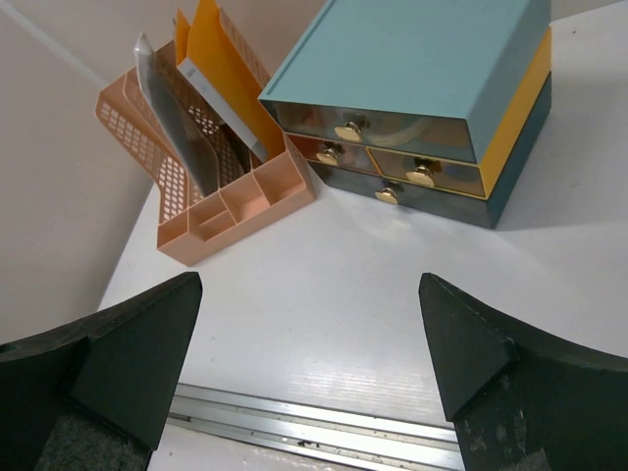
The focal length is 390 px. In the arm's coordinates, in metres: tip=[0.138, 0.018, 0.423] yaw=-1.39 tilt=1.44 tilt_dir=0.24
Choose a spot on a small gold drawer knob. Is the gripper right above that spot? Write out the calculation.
Small gold drawer knob: pixel (349, 131)
Spot straight below the gripper: (478, 409)
Error right in the image ≈ -0.066 m
Error up in the image ≈ 0.311 m
Image right, in the arm's axes = (cos(yaw), sin(yaw)) = (cos(-1.39), sin(-1.39)) = (0.180, -0.984)
Image up, in the arm's axes = (-sin(yaw), cos(yaw)) = (0.984, 0.180)
Move = error right × image right + error up × image up = -0.066 × (0.180, -0.984) + 0.311 × (0.984, 0.180) = (0.294, 0.121) m
New position = tip + move = (0.138, 0.018) + (0.294, 0.121) = (0.432, 0.139) m
Distance to move = √(0.294² + 0.121²) = 0.318 m
Lined up (within 0.02 m)? 0.318 ≥ 0.02, so no
